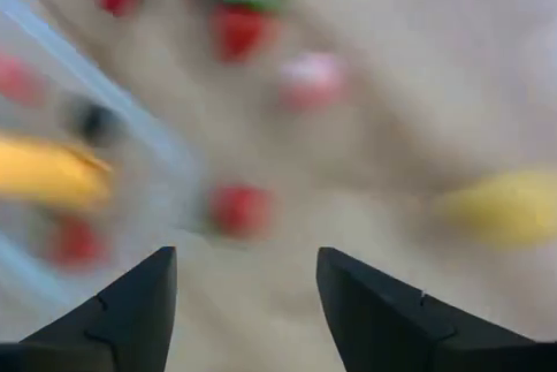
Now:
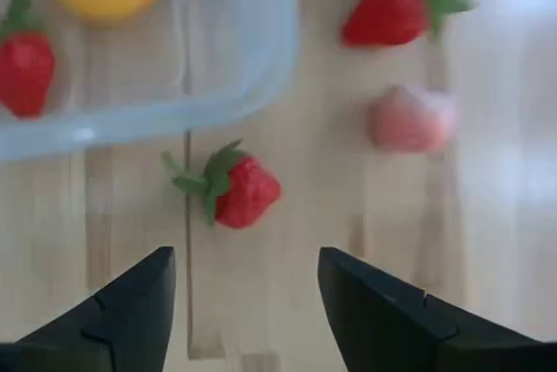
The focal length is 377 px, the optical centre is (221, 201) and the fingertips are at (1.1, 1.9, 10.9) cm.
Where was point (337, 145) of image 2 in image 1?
[277, 125]
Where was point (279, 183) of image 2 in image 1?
[261, 190]
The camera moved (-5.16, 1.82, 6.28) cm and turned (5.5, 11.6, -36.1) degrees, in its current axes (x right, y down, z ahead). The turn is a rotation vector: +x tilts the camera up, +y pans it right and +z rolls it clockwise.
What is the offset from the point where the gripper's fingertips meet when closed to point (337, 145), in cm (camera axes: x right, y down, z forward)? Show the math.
Match in image 1: (277, 125)
Lens distortion: small
With the camera's turn undone = (277, 125) rotated by (-5.5, -11.6, 36.1) degrees = (227, 184)
Shift in x = 227 - 337 = -110 px
Pixels from centre = 227 - 221 = 6 px
Depth = (focal length * move right - pixels from centre * move ahead) / shift = (377 * (-5.16) - 6 * 6.28) / (-110) = (-1945.32 - 37.68) / (-110) = -1983 / (-110) = 18.0 cm
Right of the camera = (x - centre x) * depth / focal length = (337 - 221) * 18.0 / 377 = 5.5 cm
Down from the camera = (y - centre y) * depth / focal length = (145 - 201) * 18.0 / 377 = -2.7 cm
From the fingertips = (right, down, depth) - fingertips = (5.5, -2.7, 18.0) - (1.1, 1.9, 10.9) = (4.4, -4.6, 7.1) cm
Between the fingers? no
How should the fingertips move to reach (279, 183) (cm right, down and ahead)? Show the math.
Match in image 1: (261, 190)
Lens distortion: small
With the camera's turn undone = (261, 190) rotated by (-5.5, -11.6, 36.1) degrees = (177, 226)
Shift in x = 177 - 279 = -102 px
Pixels from centre = 177 - 221 = -44 px
Depth = (focal length * move right - pixels from centre * move ahead) / shift = (377 * (-5.16) - (-44) * 6.28) / (-102) = (-1945.32 - (-276.32)) / (-102) = -1669 / (-102) = 16.4 cm
Right of the camera = (x - centre x) * depth / focal length = (279 - 221) * 16.4 / 377 = 2.5 cm
Down from the camera = (y - centre y) * depth / focal length = (183 - 201) * 16.4 / 377 = -0.8 cm
From the fingertips = (right, down, depth) - fingertips = (2.5, -0.8, 16.4) - (1.1, 1.9, 10.9) = (1.4, -2.7, 5.5) cm
Between the fingers? no
